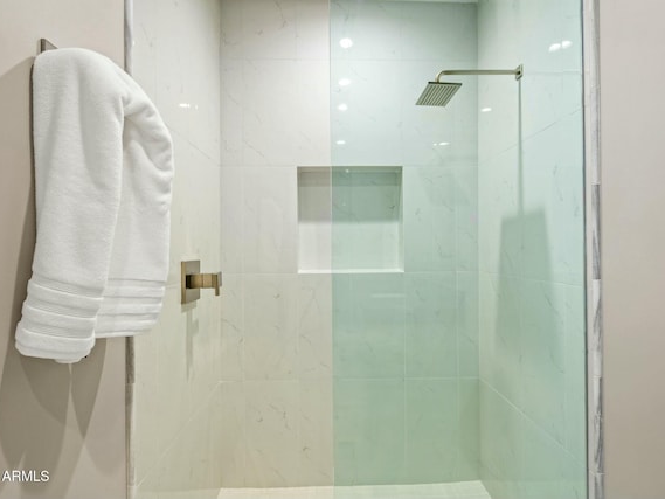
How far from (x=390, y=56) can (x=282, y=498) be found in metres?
1.71

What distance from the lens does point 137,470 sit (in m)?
0.99

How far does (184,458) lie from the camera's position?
1.41 m

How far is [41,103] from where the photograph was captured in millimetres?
612

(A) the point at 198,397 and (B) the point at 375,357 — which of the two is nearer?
(B) the point at 375,357

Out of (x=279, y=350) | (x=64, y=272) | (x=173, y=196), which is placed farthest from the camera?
(x=279, y=350)

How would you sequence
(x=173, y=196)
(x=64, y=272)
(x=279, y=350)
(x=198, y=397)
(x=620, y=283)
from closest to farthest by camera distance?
(x=64, y=272), (x=620, y=283), (x=173, y=196), (x=198, y=397), (x=279, y=350)

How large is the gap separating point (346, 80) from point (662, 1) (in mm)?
763

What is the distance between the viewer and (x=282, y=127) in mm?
1907

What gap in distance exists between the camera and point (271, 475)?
1.88 metres

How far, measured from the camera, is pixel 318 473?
1873 mm

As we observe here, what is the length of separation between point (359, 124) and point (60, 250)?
0.83 m

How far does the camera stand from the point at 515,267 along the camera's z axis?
1180 millimetres

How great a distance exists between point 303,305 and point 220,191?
1.99 ft

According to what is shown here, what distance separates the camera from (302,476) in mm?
1875

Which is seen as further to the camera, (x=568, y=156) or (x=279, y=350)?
(x=279, y=350)

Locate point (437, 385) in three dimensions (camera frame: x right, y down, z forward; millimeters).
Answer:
(282, 363, 1184)

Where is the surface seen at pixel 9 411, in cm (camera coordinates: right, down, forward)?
(-43, 22, 60)

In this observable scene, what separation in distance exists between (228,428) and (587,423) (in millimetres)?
1376

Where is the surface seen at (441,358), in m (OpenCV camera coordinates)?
(0.29, 0.29, 1.19)

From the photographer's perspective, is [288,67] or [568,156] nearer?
[568,156]

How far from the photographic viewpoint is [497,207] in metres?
1.18

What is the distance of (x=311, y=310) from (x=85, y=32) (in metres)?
1.34
